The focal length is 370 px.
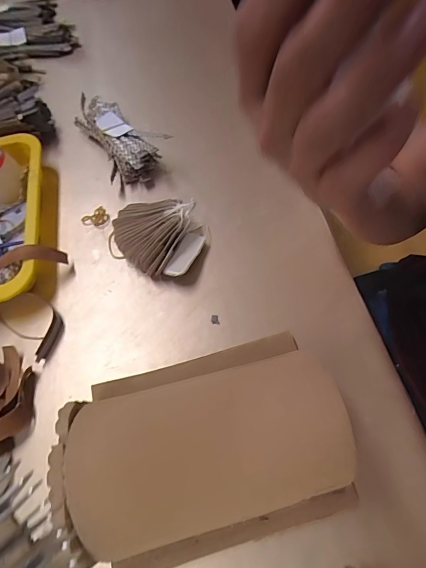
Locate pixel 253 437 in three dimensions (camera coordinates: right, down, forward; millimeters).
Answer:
(31, 118, 288)

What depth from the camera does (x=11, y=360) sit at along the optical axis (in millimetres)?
396

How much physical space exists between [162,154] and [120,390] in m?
0.30

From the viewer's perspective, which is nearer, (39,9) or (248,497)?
(248,497)

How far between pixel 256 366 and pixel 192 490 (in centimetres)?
11.2

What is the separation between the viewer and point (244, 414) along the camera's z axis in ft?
0.98

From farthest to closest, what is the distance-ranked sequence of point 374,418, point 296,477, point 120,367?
point 120,367 → point 374,418 → point 296,477

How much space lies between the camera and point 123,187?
1.650 feet

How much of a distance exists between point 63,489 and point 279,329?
0.24 meters

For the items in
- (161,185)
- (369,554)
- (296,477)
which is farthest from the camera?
(161,185)

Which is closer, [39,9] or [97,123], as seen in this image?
[97,123]

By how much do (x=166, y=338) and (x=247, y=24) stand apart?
0.31 meters

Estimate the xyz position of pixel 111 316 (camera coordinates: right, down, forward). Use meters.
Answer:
(-0.113, 0.037, 0.418)

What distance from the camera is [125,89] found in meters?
0.61

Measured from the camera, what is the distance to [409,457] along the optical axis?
335 millimetres

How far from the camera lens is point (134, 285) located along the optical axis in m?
0.43

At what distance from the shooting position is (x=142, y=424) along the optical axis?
0.956 feet

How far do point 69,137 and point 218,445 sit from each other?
0.50m

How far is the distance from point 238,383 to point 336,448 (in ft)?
0.29

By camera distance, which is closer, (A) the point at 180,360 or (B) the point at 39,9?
(A) the point at 180,360

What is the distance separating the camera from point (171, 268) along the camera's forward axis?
41.5 cm

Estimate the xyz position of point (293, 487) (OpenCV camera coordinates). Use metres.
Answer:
(0.059, 0.149, 0.273)

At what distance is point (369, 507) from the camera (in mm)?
315
